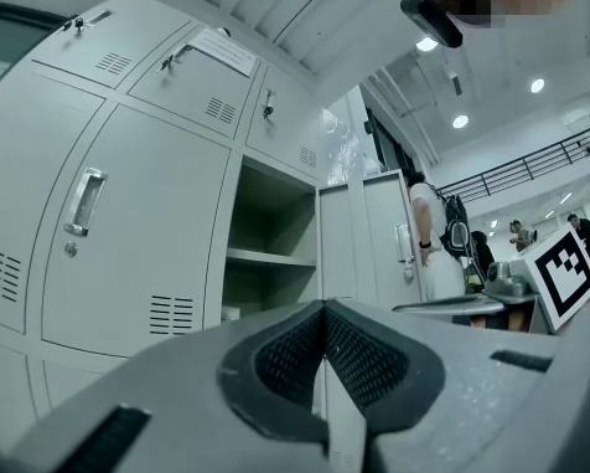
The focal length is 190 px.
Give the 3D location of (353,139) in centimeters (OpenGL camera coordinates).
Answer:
(35.2, 58.8, -100.2)

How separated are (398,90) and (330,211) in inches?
204.24

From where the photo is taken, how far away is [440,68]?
253.0 centimetres

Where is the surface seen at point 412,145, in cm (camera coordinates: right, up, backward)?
(364.8, 278.8, -471.5)

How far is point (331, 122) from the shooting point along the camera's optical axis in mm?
843

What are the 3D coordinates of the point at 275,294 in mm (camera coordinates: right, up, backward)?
(-77, -229, -735)

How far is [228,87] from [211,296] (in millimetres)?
526

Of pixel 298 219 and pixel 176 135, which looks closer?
pixel 176 135

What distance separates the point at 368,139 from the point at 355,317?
2.71 m

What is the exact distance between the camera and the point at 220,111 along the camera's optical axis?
395 millimetres

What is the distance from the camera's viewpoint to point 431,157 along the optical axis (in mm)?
5052

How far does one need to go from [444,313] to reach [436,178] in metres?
7.02

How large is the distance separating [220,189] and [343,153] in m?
0.71

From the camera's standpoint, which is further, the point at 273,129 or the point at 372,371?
the point at 273,129

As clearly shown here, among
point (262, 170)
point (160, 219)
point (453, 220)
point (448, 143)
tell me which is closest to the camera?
point (160, 219)

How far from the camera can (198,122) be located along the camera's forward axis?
0.36 metres

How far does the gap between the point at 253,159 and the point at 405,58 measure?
5113 millimetres

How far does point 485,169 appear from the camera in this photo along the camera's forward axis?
3.81 meters

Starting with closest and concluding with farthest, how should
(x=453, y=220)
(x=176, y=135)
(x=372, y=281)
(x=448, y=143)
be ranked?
(x=176, y=135) → (x=372, y=281) → (x=453, y=220) → (x=448, y=143)

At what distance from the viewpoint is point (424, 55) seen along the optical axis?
240.7cm

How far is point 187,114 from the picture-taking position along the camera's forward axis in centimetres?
34.2

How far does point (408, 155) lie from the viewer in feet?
16.65

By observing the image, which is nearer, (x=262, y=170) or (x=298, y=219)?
(x=262, y=170)
